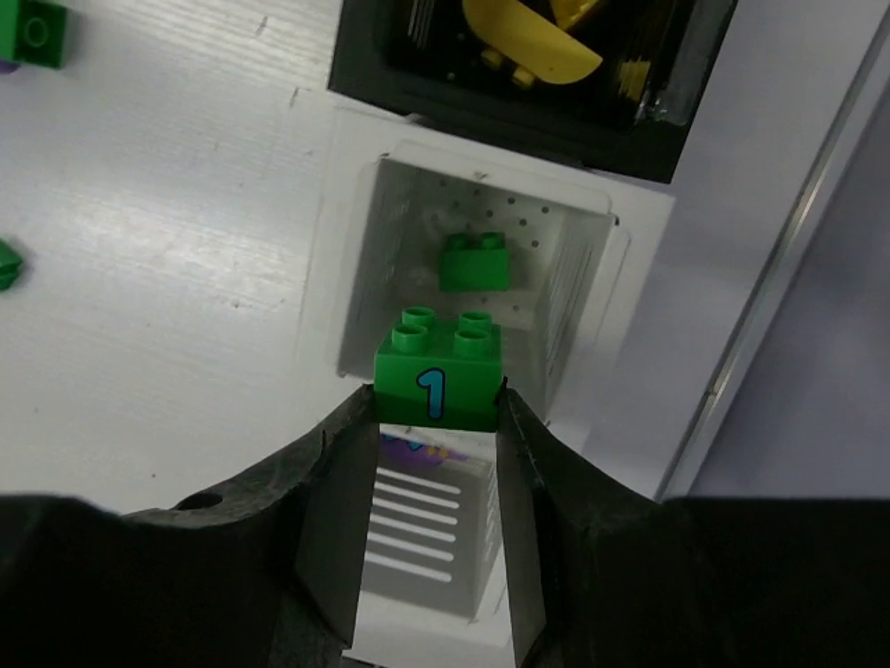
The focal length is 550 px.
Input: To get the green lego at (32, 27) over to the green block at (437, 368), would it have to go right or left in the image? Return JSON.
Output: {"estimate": "right"}
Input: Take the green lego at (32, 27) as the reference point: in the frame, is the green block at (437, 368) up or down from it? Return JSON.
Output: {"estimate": "down"}
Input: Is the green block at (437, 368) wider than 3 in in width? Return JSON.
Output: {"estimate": false}
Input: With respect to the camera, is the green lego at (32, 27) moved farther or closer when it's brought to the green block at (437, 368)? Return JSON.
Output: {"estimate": "closer"}
